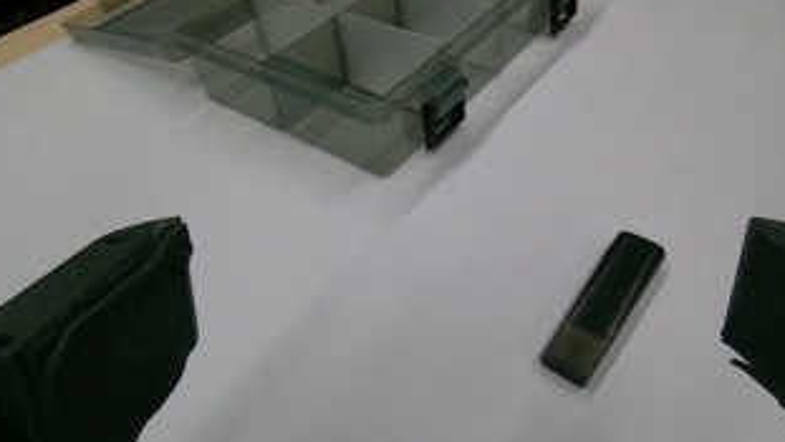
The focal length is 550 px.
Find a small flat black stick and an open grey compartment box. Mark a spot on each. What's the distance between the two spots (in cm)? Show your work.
Small flat black stick: at (604, 304), depth ≈ 18.4 cm
Open grey compartment box: at (367, 39), depth ≈ 25.8 cm
Gap in the image plane ≈ 14.5 cm
Depth gap = 25.8 - 18.4 = 7.4 cm
Distance = √(gap in the image plane² + depth gap²) = √(14.5² + 7.4²) = 16.3 cm
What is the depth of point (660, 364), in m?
0.176
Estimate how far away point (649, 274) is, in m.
0.192
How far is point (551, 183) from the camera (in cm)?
23.4
